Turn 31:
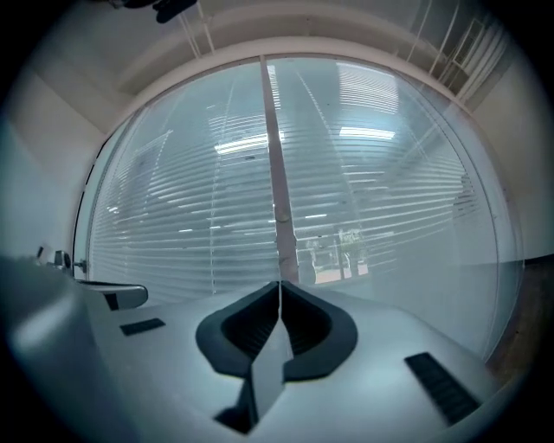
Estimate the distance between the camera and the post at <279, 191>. Maybe 11.4 inches.
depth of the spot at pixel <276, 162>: About 12.3 inches.
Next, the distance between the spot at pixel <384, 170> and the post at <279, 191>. 11.9 inches or so.
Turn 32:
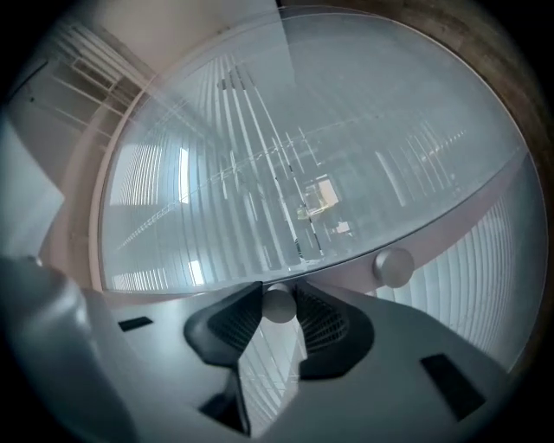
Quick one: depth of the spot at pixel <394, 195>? It's roughly 4.3 inches from the lens.
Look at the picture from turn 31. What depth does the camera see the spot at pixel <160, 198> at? The depth is 12.4 inches.
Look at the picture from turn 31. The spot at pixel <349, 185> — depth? Around 11.2 inches.
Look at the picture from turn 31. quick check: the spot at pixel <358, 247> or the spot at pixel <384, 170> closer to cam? Should be the spot at pixel <358, 247>.
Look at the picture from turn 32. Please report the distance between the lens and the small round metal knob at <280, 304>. Around 4.1 inches.
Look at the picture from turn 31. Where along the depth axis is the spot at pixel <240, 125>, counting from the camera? It's roughly 14.4 inches from the lens.
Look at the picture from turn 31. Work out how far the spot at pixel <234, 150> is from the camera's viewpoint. The spot at pixel <234, 150> sits about 13.1 inches away.
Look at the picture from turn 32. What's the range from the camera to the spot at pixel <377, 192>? About 4.6 inches.
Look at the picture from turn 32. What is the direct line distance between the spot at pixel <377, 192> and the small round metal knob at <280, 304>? I get 5.8 inches.
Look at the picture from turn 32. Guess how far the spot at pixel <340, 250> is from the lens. It's about 4.5 inches away.
